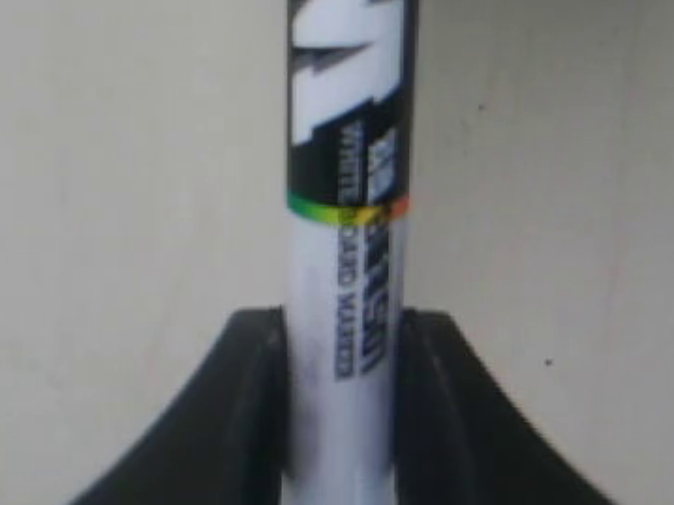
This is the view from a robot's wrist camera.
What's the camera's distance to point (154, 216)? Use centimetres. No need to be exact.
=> approximately 18 centimetres
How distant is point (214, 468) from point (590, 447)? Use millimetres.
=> approximately 118 millimetres
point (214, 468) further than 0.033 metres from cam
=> yes
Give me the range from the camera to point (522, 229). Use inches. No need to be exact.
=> approximately 6 inches
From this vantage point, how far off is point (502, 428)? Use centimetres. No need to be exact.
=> approximately 9 centimetres
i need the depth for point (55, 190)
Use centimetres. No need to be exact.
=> approximately 18 centimetres
